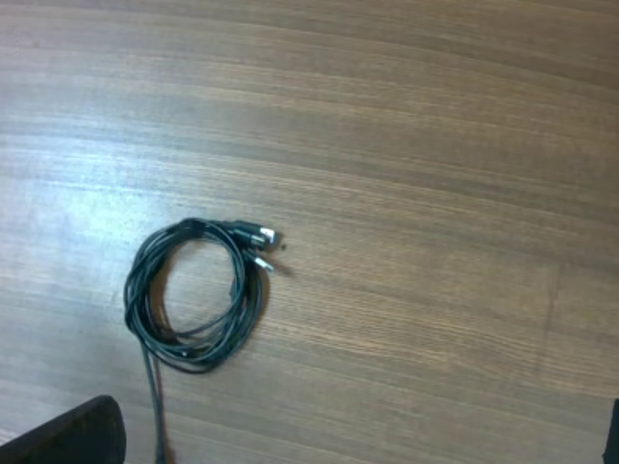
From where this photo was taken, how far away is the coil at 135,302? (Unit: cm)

Approximately 46.0 cm.

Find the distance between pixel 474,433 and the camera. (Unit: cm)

Approximately 39.9 cm.

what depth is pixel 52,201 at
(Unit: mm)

Approximately 513 mm.

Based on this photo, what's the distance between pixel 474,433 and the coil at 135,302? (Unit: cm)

Approximately 30.6 cm.

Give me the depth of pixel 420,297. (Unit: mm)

Approximately 427 mm.

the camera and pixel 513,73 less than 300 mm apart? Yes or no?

No.

